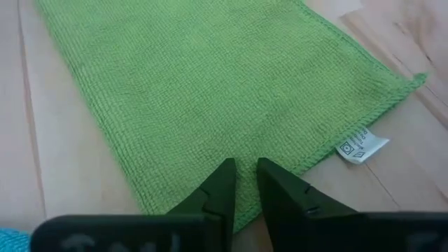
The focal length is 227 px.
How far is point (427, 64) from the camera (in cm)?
12.5
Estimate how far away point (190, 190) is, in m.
0.11
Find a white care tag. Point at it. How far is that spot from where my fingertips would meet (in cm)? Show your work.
Where the fingertips would meet: at (247, 165), depth ≈ 10.9 cm
White care tag: at (361, 147), depth ≈ 10.9 cm
Ahead = object depth - fingertip depth = 10.9 - 10.9 = 0.0 cm
Right of the fingertips ≈ 5.6 cm
Down from the fingertips ≈ -0.8 cm
Distance = √(ahead² + right² + down²) = √(0.0² + 5.6² + (-0.8)²) = 5.7 cm
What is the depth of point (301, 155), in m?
0.11
